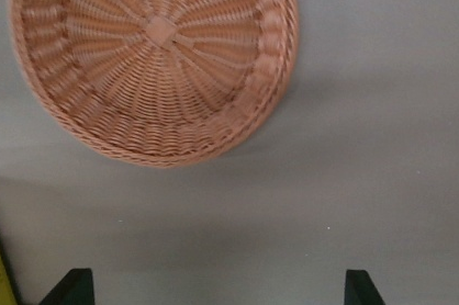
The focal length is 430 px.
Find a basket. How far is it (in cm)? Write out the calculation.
Position in the image: (155, 7)
Endpoints: (10, 19), (297, 19)
Size in the image = 297 - 10 = 287 px
Physical size: about 28.8 cm
Distance = focal length * physical size / size in the image = 430 * 28.8 / 287 = 43.1 cm
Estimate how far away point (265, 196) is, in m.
0.545
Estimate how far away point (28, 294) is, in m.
0.609
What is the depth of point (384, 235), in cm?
55.5
